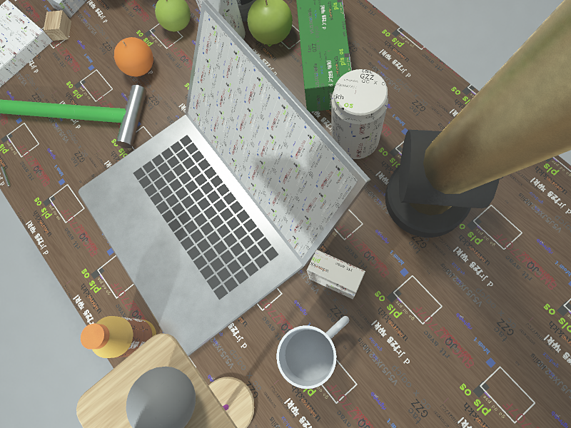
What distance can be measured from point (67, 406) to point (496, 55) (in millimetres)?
1989

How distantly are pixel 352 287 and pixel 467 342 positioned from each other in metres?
0.19

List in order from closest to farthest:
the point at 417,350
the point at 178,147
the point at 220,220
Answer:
1. the point at 417,350
2. the point at 220,220
3. the point at 178,147

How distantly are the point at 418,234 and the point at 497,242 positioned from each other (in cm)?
11.7

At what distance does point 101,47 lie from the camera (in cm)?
79.9

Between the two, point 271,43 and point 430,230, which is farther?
point 271,43

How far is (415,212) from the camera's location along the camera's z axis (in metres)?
0.60

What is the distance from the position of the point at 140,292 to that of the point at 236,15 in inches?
18.95

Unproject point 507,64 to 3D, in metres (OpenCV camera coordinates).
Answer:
(0.134, -0.090, 0.251)

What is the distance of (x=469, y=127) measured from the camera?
0.32 meters

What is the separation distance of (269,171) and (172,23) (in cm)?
37.2

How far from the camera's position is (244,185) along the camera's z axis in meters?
0.66

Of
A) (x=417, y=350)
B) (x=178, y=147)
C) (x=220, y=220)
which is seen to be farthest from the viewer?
(x=178, y=147)

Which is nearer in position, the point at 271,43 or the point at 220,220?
the point at 220,220

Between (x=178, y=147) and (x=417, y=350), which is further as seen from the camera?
(x=178, y=147)

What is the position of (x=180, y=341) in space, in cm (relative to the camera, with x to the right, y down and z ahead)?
(-15.3, 18.6, 60.8)

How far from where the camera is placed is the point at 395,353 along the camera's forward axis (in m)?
0.58

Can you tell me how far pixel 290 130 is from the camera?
1.719ft

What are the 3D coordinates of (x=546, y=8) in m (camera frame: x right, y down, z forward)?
(1.024, -0.805, 1.634)

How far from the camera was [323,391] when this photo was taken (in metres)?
0.58

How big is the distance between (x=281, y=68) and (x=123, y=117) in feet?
0.94

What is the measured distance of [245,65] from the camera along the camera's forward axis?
54.4 cm

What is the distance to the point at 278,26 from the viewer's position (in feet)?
2.31
